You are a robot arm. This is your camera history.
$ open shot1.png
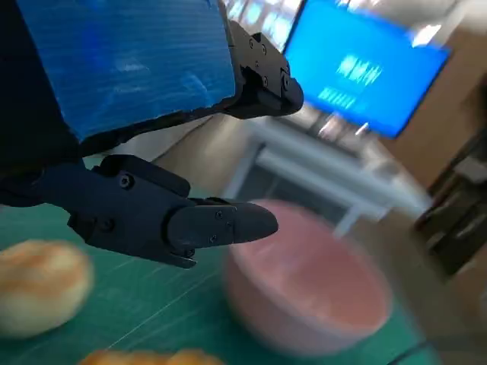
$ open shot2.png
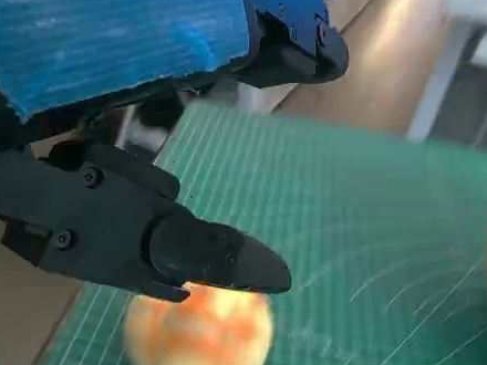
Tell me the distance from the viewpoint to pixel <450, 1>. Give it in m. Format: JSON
{"estimate_m": 0.86}
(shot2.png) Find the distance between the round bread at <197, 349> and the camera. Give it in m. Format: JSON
{"estimate_m": 0.20}
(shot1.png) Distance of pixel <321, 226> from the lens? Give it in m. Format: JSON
{"estimate_m": 0.42}
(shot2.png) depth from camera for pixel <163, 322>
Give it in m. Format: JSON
{"estimate_m": 0.21}
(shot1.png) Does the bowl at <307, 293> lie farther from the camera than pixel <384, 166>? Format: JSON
{"estimate": false}
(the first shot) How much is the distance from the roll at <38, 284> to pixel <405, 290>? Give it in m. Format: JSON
{"estimate_m": 2.22}
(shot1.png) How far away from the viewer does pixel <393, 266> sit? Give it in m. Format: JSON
{"estimate_m": 2.18}
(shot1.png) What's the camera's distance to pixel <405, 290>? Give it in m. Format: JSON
{"estimate_m": 1.96}
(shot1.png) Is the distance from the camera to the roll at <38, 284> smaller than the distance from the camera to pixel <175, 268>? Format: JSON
{"estimate": true}
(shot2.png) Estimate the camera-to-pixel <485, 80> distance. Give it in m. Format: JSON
{"estimate_m": 1.08}
